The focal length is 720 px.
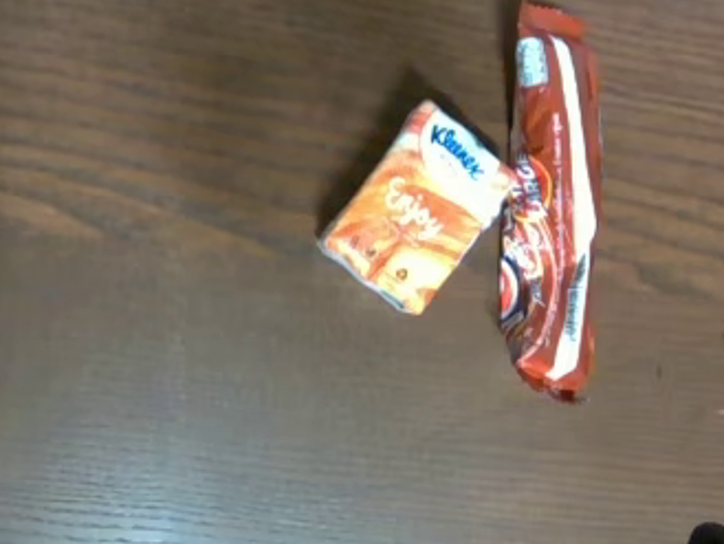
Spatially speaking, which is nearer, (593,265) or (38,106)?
(38,106)

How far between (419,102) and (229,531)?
206 mm

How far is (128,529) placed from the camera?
29.1 centimetres

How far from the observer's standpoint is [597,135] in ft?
1.064

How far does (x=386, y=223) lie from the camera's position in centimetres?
28.7

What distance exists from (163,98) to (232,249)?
71mm

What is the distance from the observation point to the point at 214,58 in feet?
1.025

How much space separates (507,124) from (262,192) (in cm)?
11.5

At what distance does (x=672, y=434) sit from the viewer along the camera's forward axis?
0.333 meters

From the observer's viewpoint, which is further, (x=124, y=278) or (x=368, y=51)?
(x=368, y=51)

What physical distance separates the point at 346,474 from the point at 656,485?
0.476 ft

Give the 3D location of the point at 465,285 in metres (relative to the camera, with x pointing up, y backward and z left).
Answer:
(-0.006, -0.323, -0.046)

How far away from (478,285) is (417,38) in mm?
114

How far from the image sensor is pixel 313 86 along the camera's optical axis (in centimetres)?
31.8

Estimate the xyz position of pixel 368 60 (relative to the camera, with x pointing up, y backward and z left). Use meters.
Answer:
(0.094, -0.324, -0.002)

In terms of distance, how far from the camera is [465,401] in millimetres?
319

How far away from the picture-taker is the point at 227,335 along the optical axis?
304mm

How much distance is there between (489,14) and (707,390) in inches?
7.94

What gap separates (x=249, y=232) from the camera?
309mm

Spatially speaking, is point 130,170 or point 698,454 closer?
point 130,170

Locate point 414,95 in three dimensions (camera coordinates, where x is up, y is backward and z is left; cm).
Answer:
(7.8, -32.6, -2.3)
